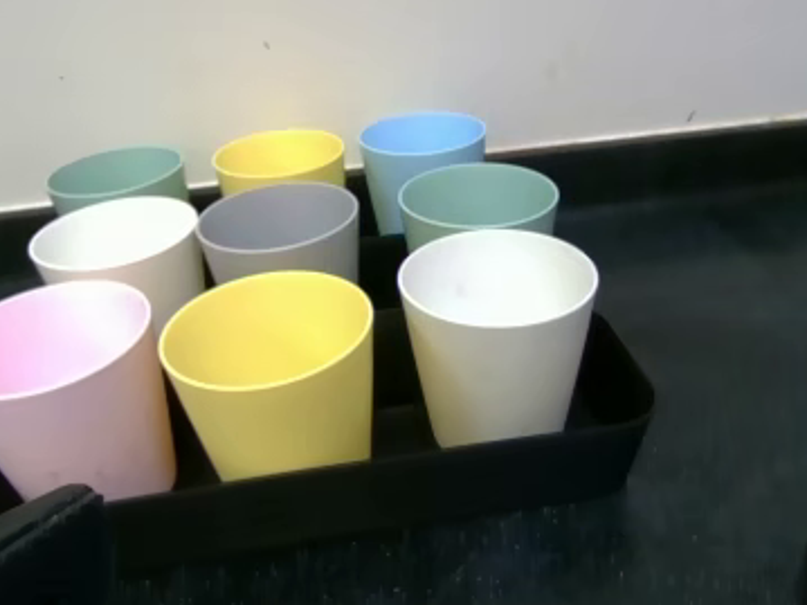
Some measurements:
Suppose the white cup @ (500, 284) is pushed on its right side, camera view. Does it slide toward the pink cup @ (43, 365)?
yes
I want a half-size crop that excludes the yellow cup @ (264, 349). Which half do I discard, left or right?
left
Which way should the gripper drift, left or right, to steer clear of the pink cup @ (43, 365)?
right
To start with the leftmost of the two items in the image, which should the arm pick up, the yellow cup @ (264, 349) or the green cup @ (484, 194)?
the yellow cup
